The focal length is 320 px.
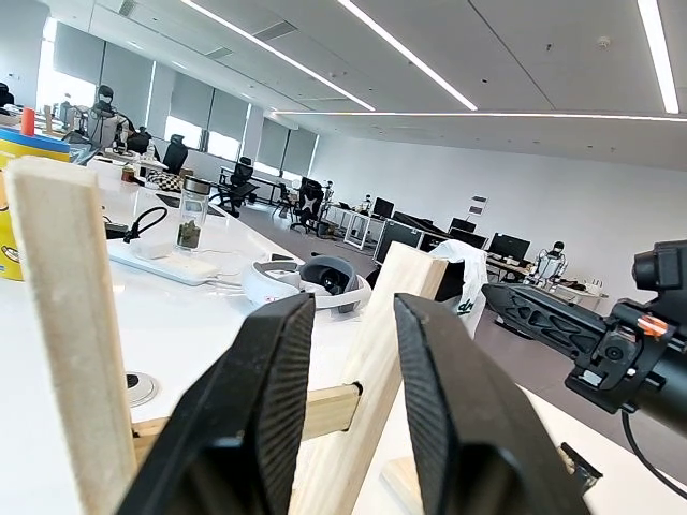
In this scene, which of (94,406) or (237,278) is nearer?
(94,406)

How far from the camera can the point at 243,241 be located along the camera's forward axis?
1161 millimetres

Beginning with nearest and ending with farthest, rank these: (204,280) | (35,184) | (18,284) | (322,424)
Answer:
1. (35,184)
2. (322,424)
3. (18,284)
4. (204,280)

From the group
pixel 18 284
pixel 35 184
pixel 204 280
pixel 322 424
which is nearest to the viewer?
pixel 35 184

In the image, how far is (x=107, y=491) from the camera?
10.8 cm

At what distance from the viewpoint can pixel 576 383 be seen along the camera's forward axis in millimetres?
197

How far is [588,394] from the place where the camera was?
193 millimetres

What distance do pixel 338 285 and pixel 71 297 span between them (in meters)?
0.705

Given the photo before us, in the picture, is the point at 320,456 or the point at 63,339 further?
the point at 320,456

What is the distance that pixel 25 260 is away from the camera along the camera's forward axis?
84 mm

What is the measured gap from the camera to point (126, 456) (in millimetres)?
110

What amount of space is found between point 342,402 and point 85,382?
0.399ft

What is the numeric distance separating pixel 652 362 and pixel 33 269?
0.262 meters

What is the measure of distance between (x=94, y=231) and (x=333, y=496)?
18.5cm

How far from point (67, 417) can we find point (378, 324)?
0.143 m

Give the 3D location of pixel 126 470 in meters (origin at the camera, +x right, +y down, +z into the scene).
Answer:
(-0.076, 0.064, 0.110)

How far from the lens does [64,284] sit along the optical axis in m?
0.090

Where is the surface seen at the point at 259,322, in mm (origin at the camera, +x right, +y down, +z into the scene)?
(-22, 10, 78)

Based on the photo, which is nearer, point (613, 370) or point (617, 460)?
point (613, 370)

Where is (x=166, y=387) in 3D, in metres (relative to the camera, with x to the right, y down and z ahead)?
(-0.201, 0.117, 0.356)

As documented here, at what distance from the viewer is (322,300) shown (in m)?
0.635

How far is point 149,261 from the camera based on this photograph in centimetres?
64.7
